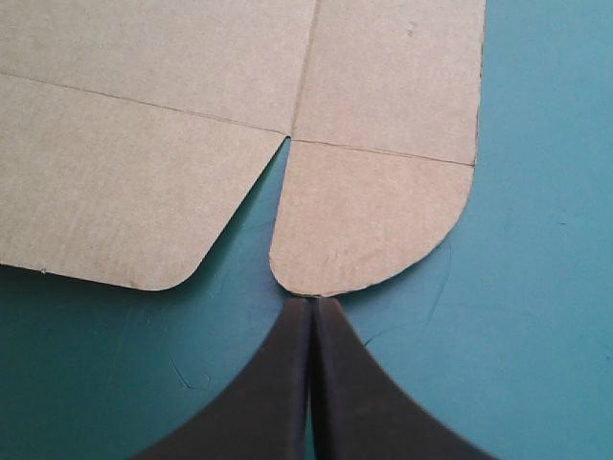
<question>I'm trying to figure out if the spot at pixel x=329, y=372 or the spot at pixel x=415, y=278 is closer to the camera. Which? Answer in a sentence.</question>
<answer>Checking the spot at pixel x=329, y=372 against the spot at pixel x=415, y=278, the one with less depth is the spot at pixel x=329, y=372.</answer>
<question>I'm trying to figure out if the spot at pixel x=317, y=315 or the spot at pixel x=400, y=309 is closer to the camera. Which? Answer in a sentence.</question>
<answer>Checking the spot at pixel x=317, y=315 against the spot at pixel x=400, y=309, the one with less depth is the spot at pixel x=317, y=315.</answer>
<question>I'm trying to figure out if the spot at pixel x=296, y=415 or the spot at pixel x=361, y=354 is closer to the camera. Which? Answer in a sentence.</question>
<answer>Checking the spot at pixel x=296, y=415 against the spot at pixel x=361, y=354, the one with less depth is the spot at pixel x=296, y=415.</answer>
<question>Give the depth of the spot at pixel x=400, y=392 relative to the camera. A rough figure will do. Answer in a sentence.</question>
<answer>In this image, the depth of the spot at pixel x=400, y=392 is roughly 78 mm.</answer>
